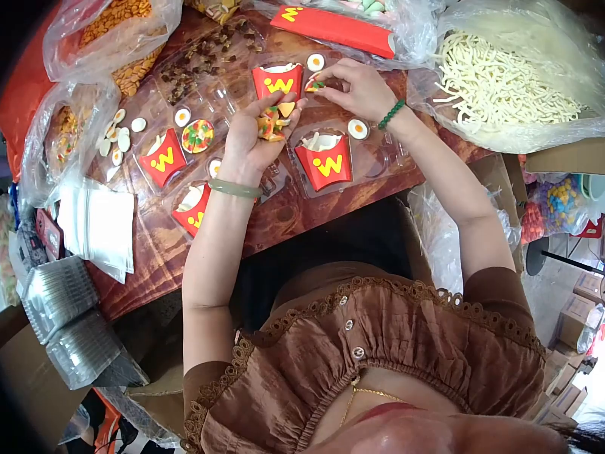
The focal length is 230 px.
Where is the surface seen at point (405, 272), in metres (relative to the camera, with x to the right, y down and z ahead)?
(0.251, 0.112, 0.524)

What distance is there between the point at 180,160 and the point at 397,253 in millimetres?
514

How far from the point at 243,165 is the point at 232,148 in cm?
2.6

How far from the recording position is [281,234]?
382 mm

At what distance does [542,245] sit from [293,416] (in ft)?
8.094

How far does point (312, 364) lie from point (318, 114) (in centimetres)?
35.4

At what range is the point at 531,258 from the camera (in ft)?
4.165

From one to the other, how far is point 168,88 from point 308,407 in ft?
1.673

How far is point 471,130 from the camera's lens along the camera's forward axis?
1.133ft

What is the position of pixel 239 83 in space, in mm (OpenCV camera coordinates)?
(-116, -245, 336)

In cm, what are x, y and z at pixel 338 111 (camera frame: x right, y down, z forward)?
(5.5, -19.3, 35.1)

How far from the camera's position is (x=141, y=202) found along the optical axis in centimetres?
35.1

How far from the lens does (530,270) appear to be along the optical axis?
4.233 ft

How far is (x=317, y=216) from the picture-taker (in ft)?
1.246

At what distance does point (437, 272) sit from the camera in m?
0.572

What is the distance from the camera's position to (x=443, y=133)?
365 millimetres

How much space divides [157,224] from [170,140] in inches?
5.67

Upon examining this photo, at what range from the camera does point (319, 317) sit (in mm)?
254
